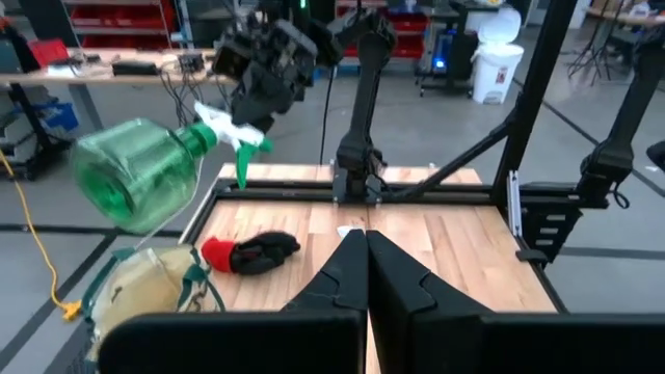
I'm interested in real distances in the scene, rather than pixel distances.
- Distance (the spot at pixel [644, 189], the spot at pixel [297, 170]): 287 cm.
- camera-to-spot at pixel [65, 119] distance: 301 cm.
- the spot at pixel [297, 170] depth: 100 cm.
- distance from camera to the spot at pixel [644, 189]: 251 cm.
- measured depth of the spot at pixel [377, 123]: 344 cm.
